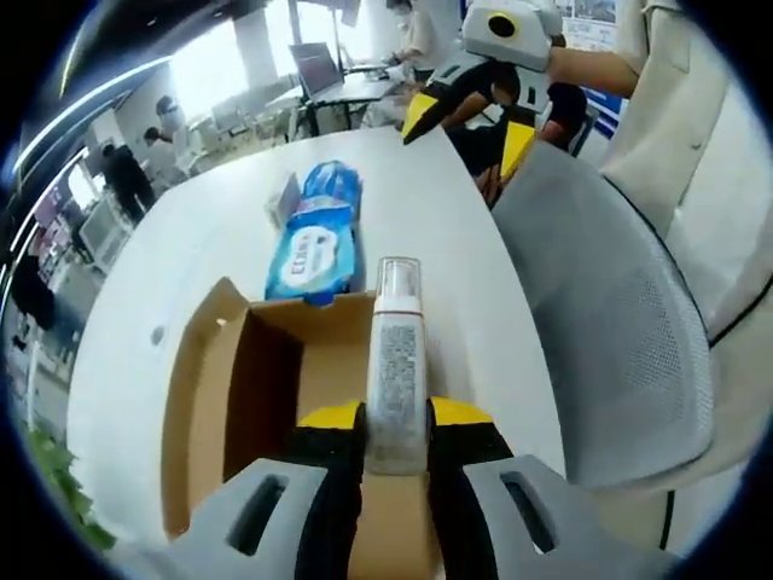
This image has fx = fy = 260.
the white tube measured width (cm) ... 3
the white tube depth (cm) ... 10
